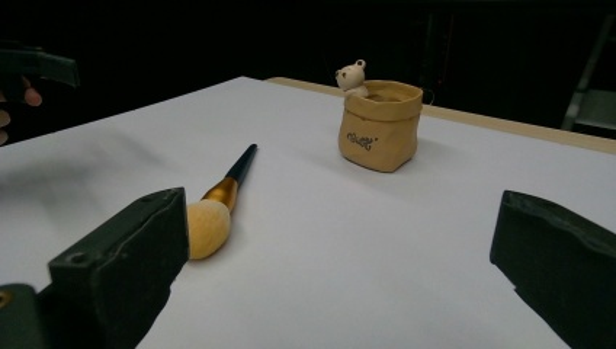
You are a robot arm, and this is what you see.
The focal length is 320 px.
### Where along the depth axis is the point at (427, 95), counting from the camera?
166.6 centimeters

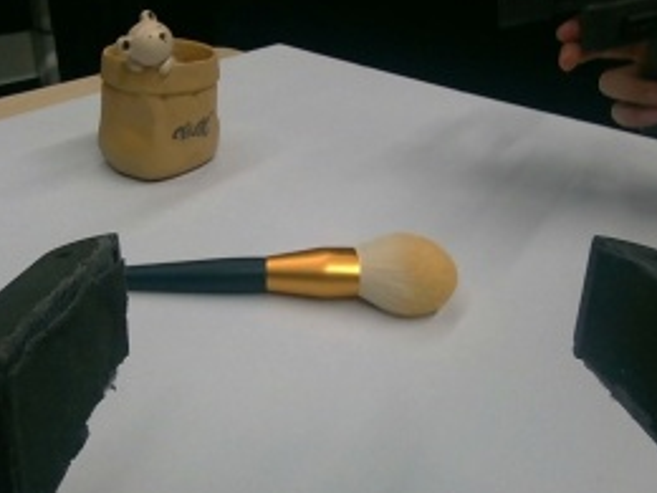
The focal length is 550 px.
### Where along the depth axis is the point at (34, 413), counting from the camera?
6.2 centimeters

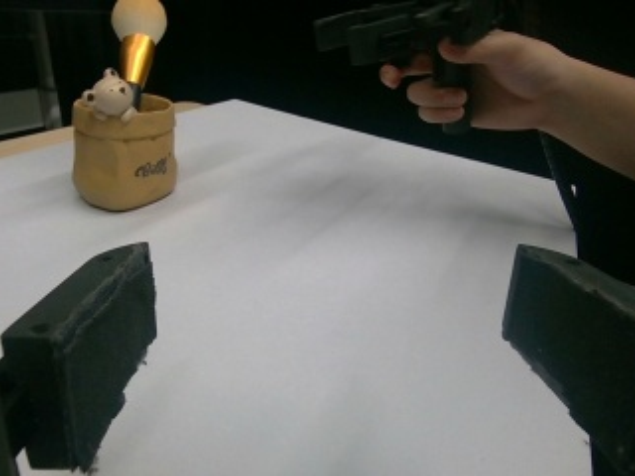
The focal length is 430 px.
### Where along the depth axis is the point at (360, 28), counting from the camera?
27.8 centimeters

